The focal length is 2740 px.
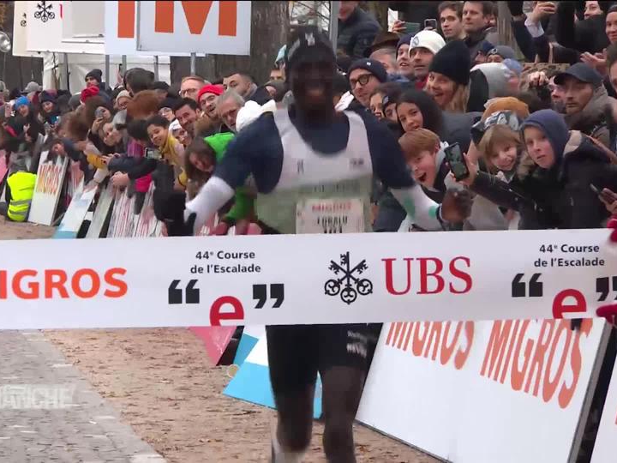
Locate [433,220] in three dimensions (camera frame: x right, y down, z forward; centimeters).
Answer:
(48, -4, 1060)

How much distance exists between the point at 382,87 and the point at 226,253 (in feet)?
7.56

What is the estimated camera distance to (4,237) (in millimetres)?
10373

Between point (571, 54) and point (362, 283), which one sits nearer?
point (362, 283)

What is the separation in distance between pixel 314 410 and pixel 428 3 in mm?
5970

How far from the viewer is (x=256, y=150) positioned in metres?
10.3

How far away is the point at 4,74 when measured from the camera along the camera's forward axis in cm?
1197

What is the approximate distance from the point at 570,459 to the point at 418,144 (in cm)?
174

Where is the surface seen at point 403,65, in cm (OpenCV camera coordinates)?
(46, -81, 1344)

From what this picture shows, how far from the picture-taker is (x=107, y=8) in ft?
30.2

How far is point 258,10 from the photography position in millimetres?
9423

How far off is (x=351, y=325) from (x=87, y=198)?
4.84 feet

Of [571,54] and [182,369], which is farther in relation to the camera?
[182,369]

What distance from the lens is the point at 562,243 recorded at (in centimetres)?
1004

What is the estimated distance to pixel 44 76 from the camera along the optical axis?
1192 cm

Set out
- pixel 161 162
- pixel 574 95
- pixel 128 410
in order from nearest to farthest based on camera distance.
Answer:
1. pixel 161 162
2. pixel 574 95
3. pixel 128 410

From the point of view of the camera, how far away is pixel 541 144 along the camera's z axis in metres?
10.5

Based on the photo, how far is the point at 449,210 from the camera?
33.9 ft

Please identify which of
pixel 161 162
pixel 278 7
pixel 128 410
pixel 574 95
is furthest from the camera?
pixel 128 410

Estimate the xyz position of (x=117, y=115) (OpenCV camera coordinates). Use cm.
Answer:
(-81, -49, 1168)

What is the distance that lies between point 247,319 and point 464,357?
12.8 feet

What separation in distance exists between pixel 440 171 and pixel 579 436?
1520 millimetres

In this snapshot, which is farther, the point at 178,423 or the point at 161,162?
the point at 178,423
